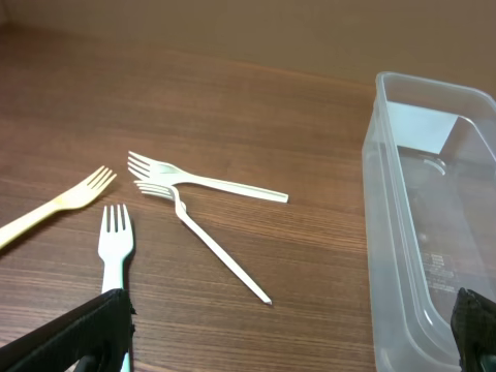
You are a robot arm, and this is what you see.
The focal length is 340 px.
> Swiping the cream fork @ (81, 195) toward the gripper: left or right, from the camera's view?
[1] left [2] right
2
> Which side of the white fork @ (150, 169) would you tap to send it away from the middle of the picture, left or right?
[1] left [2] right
2
